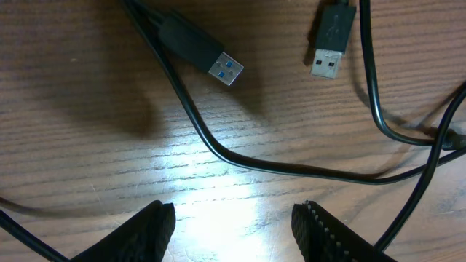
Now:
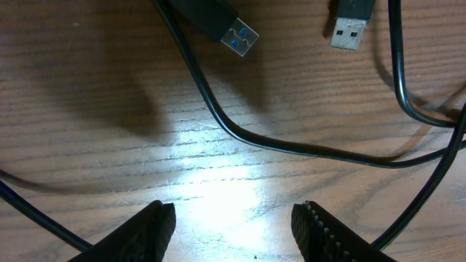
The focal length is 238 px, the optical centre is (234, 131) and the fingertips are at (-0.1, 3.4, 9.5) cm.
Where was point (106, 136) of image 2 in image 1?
[101, 161]
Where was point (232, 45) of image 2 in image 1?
[219, 76]
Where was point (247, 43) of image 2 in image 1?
[232, 74]
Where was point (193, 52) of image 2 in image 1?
[183, 81]
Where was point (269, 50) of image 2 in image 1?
[254, 78]
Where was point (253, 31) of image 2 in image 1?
[238, 63]
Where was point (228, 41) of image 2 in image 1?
[216, 72]
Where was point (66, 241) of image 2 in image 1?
out of view
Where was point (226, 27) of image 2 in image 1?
[213, 60]
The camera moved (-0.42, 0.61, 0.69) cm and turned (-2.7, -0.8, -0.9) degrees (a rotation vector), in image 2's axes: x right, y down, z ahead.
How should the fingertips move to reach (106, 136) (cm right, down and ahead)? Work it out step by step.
In image 1: (101, 161)
Lens distortion: small
With the camera's turn undone = (101, 161) rotated by (2.7, 0.8, 0.9) degrees = (106, 147)
Shift in y = 147 - 136 = 11 px
Pixels from centre = 147 - 131 = 16 px
Depth = (focal length × move down - pixels from centre × move ahead) / shift = (238 × 0.61 - 16 × 0.69) / 11 = (145.18 - 11.04) / 11 = 134.14 / 11 = 12.2 cm
Right of the camera = (x - centre x) × depth / focal length = (106 - 234) × 12.2 / 238 = -6.6 cm
Down from the camera = (y - centre y) × depth / focal length = (136 - 131) × 12.2 / 238 = 0.3 cm
Offset = (right, down, depth) - fingertips = (-6.6, 0.3, 12.2) - (-0.1, 3.4, 9.5) = (-6.5, -3.1, 2.7) cm
Would the fingertips close on that exact spot? no
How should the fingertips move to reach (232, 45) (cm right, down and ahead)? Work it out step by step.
In image 1: (219, 76)
Lens distortion: small
With the camera's turn undone = (219, 76) rotated by (2.7, 0.8, 0.9) degrees = (223, 64)
Shift in y = 64 - 45 = 19 px
Pixels from centre = 64 - 131 = -67 px
Depth = (focal length × move down - pixels from centre × move ahead) / shift = (238 × 0.61 - (-67) × 0.69) / 19 = (145.18 - (-46.23)) / 19 = 191.41 / 19 = 10.1 cm
Right of the camera = (x - centre x) × depth / focal length = (232 - 234) × 10.1 / 238 = -0.1 cm
Down from the camera = (y - centre y) × depth / focal length = (45 - 131) × 10.1 / 238 = -3.6 cm
Offset = (right, down, depth) - fingertips = (-0.1, -3.6, 10.1) - (-0.1, 3.4, 9.5) = (0.0, -7.0, 0.6) cm
Would the fingertips close on that exact spot? no
